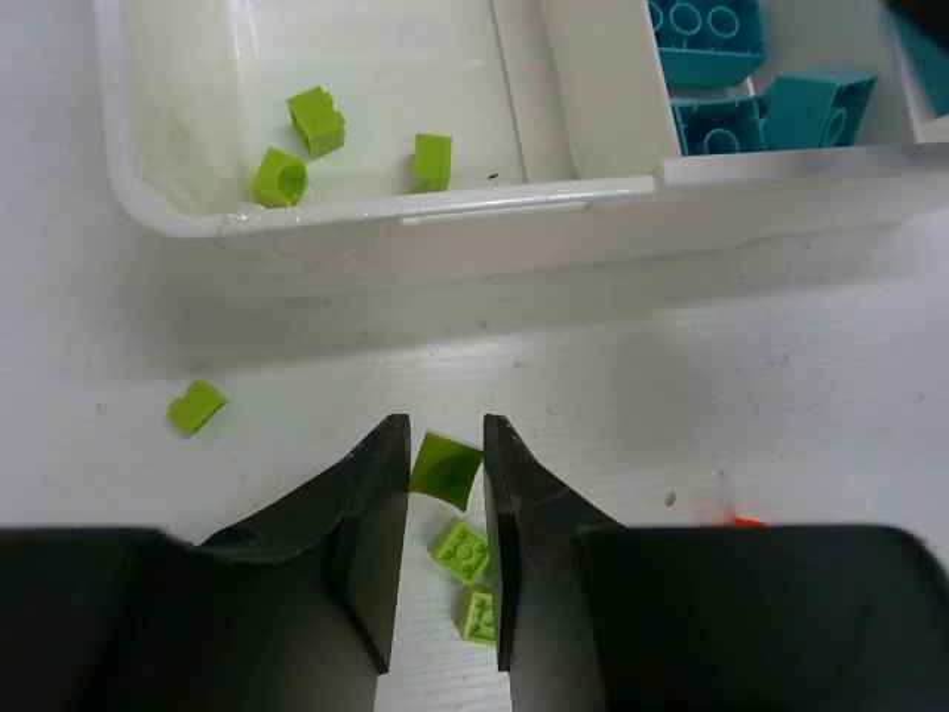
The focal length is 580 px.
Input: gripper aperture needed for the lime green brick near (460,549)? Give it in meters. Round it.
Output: 0.02 m
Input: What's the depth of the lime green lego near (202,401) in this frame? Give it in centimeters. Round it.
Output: 19 cm
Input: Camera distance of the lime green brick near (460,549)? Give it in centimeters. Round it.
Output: 19 cm
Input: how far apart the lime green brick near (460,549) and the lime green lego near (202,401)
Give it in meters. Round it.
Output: 0.10 m
